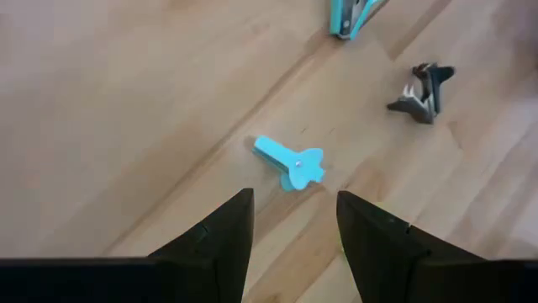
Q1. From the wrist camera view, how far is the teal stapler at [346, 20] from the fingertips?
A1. Close to 190 millimetres.

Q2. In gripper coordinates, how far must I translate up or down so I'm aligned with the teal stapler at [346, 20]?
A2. Go 84 millimetres up.

